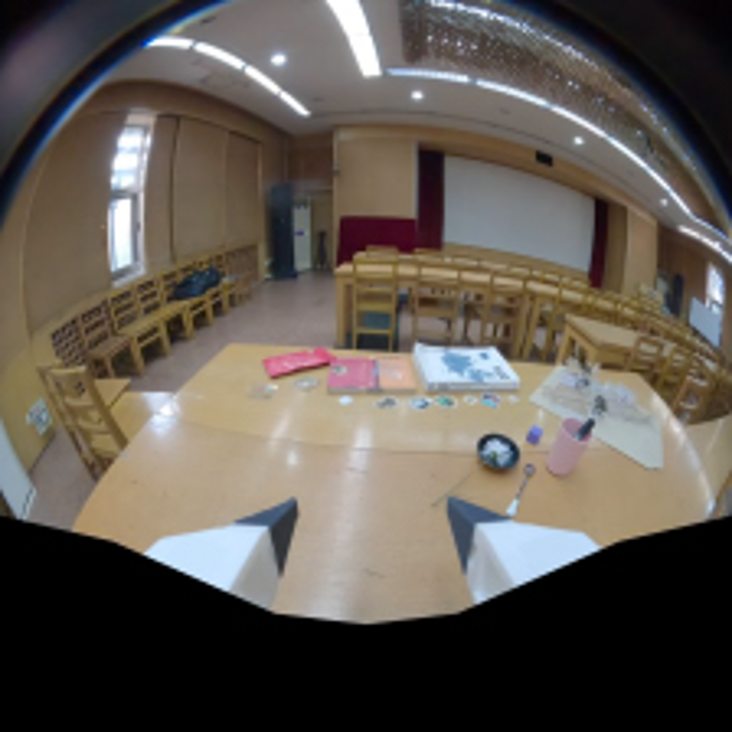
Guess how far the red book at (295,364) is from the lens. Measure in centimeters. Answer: 83.6
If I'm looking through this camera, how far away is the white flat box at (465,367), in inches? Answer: 30.9
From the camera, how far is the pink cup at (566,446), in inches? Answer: 16.7
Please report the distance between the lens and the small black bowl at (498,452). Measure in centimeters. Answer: 48.7
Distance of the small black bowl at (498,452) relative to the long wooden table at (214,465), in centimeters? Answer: 55.4
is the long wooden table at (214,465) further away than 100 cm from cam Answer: no
